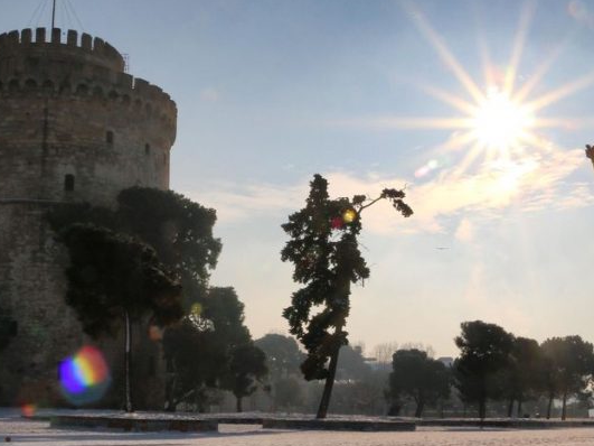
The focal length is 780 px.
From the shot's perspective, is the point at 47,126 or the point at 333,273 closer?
the point at 333,273

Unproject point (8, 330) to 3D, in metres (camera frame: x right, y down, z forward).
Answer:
(-13.43, 4.95, 35.00)

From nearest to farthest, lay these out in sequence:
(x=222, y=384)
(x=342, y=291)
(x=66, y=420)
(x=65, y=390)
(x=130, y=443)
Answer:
(x=130, y=443)
(x=66, y=420)
(x=342, y=291)
(x=65, y=390)
(x=222, y=384)

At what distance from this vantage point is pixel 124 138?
39.5 metres

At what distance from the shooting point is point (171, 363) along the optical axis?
1686 inches

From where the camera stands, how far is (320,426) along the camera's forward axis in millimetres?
19106

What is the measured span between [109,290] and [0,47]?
62.2 ft

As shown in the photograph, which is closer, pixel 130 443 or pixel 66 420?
pixel 130 443

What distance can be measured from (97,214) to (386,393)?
95.9 feet

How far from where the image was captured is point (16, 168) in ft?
123

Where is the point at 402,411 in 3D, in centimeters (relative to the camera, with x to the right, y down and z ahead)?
(967, 1746, 7180)

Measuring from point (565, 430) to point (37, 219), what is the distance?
2650 cm

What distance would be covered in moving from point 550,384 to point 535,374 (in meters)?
2.64

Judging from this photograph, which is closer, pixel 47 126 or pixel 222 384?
pixel 47 126

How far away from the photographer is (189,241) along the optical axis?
39.8 meters

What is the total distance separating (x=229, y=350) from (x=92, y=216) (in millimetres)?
12231

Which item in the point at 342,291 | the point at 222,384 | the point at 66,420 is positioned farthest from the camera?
the point at 222,384

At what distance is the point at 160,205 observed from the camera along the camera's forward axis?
38243 mm

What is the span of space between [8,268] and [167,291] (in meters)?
15.0

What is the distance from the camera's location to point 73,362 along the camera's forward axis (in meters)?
36.3

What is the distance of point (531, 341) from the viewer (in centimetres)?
5376

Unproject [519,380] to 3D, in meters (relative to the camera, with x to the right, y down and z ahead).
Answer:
(14.66, 10.44, 52.11)

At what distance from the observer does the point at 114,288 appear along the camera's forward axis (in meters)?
26.0
